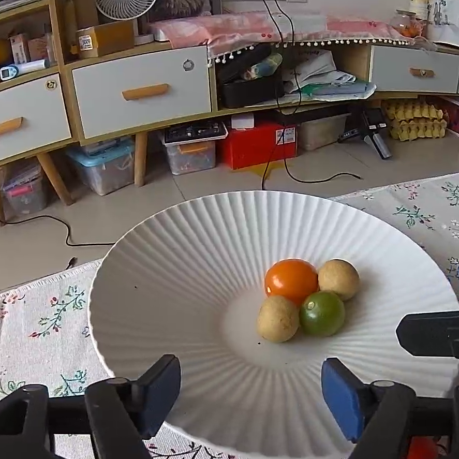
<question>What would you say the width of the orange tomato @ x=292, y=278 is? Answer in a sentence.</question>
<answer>To fit around the orange tomato @ x=292, y=278, the fingers should spread 3.3 cm.</answer>
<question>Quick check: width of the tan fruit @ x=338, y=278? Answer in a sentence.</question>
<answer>To grasp the tan fruit @ x=338, y=278, the gripper must open about 2.7 cm.</answer>
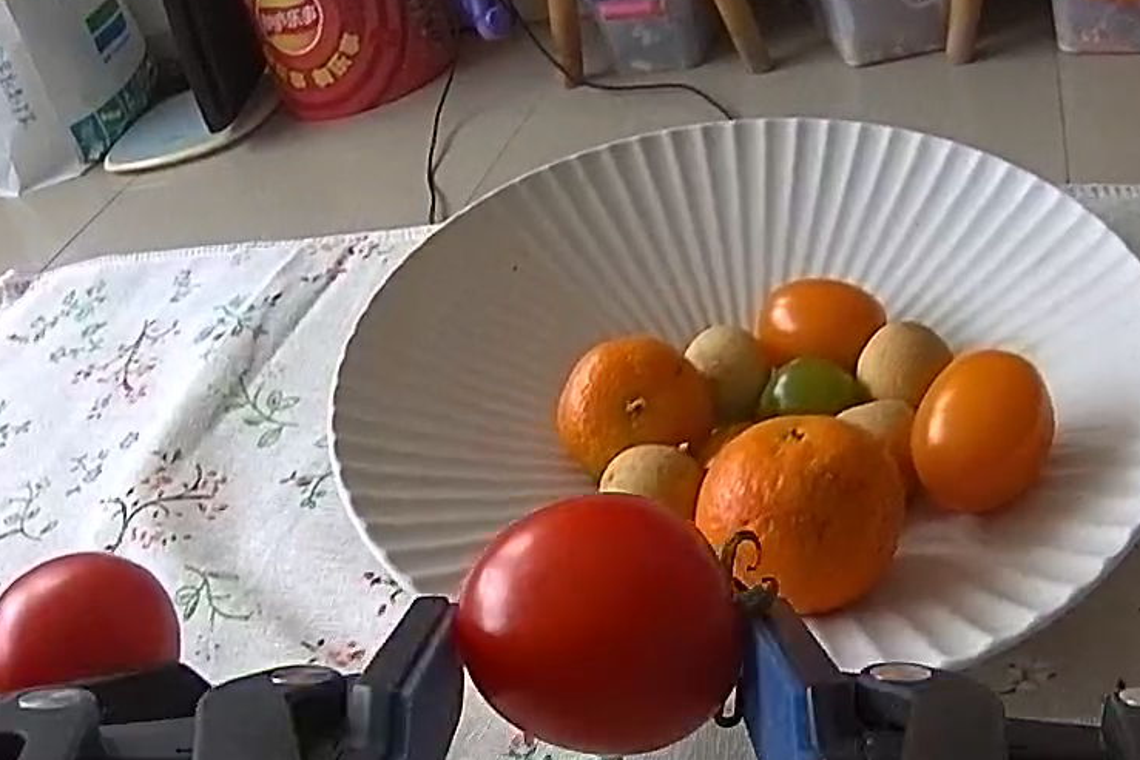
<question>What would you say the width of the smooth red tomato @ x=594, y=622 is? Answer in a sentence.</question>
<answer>To fit around the smooth red tomato @ x=594, y=622, the fingers should spread 3.2 cm.</answer>
